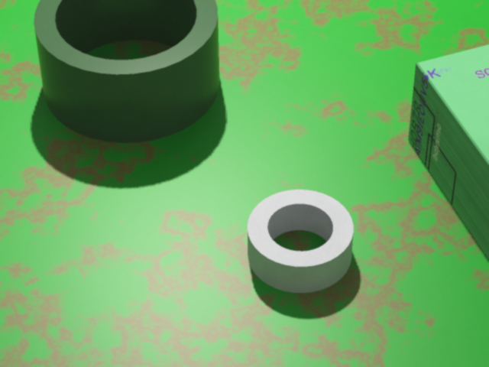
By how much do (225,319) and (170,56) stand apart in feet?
0.486

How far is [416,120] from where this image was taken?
2.433 ft

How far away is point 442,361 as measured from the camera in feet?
2.150

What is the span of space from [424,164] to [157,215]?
143mm

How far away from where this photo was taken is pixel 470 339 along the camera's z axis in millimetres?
664

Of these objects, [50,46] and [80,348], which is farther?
[50,46]

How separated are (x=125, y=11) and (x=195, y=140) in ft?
0.318

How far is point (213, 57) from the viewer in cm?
76.4

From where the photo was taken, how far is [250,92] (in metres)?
0.790

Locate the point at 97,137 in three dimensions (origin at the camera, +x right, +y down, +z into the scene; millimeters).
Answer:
(-79, -25, 762)

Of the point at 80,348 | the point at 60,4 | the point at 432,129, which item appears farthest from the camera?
the point at 60,4

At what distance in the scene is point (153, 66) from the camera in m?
0.732

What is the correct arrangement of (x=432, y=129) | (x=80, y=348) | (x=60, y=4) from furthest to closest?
(x=60, y=4) > (x=432, y=129) > (x=80, y=348)

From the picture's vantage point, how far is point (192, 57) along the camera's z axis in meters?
0.741

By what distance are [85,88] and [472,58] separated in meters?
0.200

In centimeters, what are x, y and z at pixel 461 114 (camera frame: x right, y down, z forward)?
(10.6, -3.4, 69.4)

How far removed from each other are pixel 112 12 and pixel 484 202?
0.820 ft

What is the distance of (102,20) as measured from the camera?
80.8 cm

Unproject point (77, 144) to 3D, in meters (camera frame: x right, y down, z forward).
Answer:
(-0.089, -0.021, 0.761)

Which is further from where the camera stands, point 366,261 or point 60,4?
point 60,4

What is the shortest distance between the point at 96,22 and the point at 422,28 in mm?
189

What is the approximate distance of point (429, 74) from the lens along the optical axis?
0.715 m
